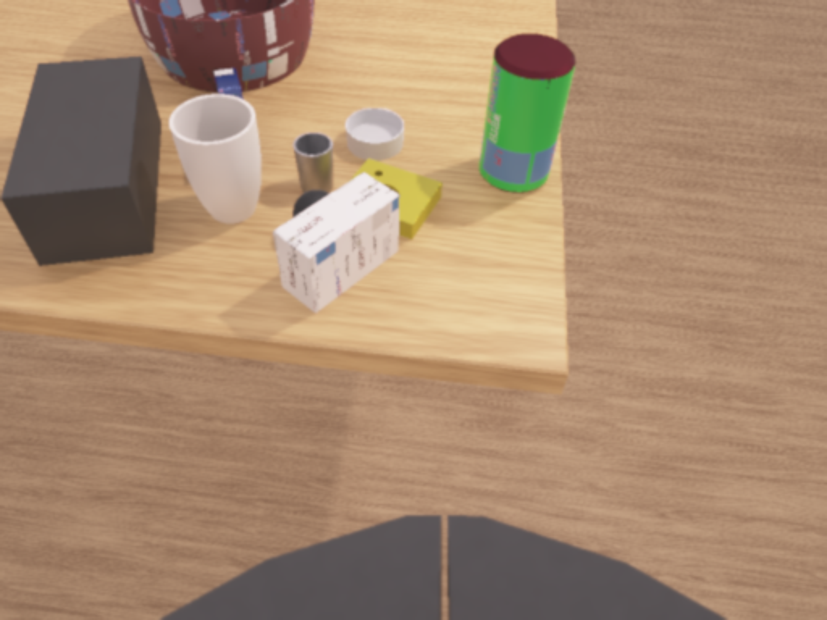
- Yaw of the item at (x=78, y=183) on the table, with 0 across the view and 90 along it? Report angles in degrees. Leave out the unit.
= 79
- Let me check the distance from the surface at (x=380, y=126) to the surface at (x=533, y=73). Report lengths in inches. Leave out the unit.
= 7.5
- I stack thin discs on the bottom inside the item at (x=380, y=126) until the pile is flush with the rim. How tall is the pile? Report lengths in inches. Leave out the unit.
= 0.6
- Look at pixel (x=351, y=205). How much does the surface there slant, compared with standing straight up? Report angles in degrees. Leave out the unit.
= 90
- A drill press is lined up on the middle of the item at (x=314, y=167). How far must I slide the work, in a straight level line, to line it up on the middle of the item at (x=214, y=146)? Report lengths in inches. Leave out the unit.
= 3.0
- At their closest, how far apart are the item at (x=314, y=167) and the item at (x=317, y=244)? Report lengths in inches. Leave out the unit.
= 2.2
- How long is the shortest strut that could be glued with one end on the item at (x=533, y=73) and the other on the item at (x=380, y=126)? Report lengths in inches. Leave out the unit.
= 3.0
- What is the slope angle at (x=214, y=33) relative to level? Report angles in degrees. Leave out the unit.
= 88
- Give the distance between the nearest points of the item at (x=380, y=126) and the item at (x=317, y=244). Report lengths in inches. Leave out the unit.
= 3.6
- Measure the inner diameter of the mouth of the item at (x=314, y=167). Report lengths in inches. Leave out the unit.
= 1.2
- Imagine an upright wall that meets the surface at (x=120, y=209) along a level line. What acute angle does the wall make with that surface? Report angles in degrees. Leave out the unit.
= 0
